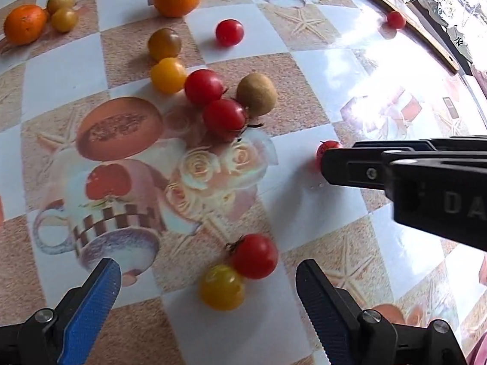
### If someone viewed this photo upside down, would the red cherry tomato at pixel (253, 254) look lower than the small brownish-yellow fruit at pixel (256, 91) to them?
no

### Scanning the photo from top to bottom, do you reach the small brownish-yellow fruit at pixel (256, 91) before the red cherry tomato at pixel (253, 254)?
yes

